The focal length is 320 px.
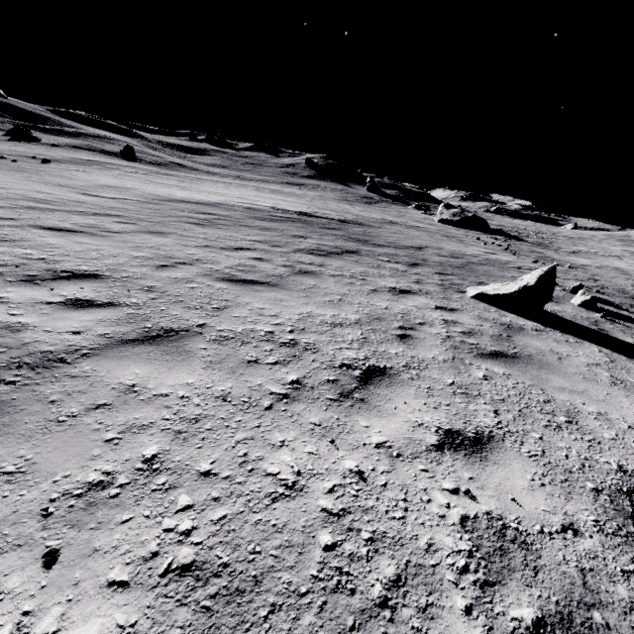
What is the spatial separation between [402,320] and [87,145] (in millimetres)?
50418

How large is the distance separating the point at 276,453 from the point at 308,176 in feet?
257

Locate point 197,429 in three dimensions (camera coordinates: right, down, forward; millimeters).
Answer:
(-801, 754, 2127)

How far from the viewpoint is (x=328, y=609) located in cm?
130

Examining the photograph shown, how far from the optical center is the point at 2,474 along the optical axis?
160 cm

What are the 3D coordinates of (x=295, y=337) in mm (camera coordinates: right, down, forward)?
(-254, 242, 3783)

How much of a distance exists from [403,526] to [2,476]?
6.81ft

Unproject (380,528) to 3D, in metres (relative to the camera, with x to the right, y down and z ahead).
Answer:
(0.34, 1.13, 1.69)

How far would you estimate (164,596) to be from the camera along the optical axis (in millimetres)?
1247

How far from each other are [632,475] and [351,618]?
269 cm

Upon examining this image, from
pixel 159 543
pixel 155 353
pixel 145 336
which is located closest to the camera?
pixel 159 543

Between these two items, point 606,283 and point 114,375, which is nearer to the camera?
point 114,375

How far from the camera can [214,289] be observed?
4824mm

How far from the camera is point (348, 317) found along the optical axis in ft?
15.6

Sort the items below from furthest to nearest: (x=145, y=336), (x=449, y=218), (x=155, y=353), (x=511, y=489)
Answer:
1. (x=449, y=218)
2. (x=145, y=336)
3. (x=155, y=353)
4. (x=511, y=489)

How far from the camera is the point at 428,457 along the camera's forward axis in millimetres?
2287

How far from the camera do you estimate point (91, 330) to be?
3.07 m

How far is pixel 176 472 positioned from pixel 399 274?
777cm

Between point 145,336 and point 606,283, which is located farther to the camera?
point 606,283

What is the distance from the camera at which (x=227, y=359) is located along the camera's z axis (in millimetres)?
3047

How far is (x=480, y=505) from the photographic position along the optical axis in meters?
1.96

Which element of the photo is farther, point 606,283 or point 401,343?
point 606,283

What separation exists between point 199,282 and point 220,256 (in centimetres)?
205
